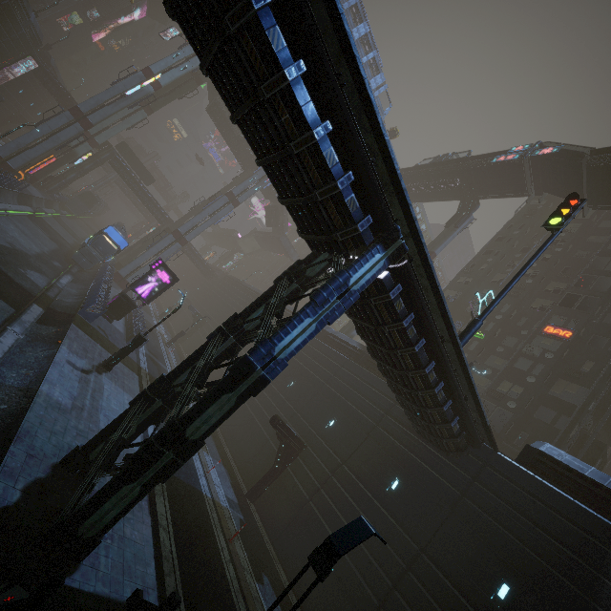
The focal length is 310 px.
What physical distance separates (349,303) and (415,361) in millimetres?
4718

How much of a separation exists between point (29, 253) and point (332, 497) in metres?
28.3

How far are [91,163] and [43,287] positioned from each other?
1481 inches

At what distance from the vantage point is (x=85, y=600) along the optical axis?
263 inches

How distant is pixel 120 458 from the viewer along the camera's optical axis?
458 inches

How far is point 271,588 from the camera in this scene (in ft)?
45.1

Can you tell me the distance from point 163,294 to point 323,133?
70876 mm

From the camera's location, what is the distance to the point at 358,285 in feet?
30.6

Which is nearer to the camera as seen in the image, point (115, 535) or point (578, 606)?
point (115, 535)

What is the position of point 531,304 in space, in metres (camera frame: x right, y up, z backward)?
(25.11, 0.16, -33.97)

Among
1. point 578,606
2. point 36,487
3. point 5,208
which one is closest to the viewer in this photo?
point 36,487

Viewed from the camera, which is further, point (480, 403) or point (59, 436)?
point (480, 403)

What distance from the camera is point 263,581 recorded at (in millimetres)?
13625

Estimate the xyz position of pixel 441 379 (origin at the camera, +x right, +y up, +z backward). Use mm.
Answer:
(5796, -3152, -13016)

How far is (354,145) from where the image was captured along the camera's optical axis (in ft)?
25.9

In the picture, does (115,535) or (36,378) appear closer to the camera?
(115,535)

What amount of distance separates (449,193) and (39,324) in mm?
46591

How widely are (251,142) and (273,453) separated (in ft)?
66.3

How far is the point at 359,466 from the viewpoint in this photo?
60.4 ft

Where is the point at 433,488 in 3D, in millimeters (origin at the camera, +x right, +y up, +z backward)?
(6498, -9252, -15461)

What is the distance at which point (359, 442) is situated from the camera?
64.2 ft

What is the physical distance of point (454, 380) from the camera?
12.9m

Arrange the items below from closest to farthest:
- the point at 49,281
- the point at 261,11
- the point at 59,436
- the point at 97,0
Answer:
the point at 261,11 → the point at 59,436 → the point at 49,281 → the point at 97,0
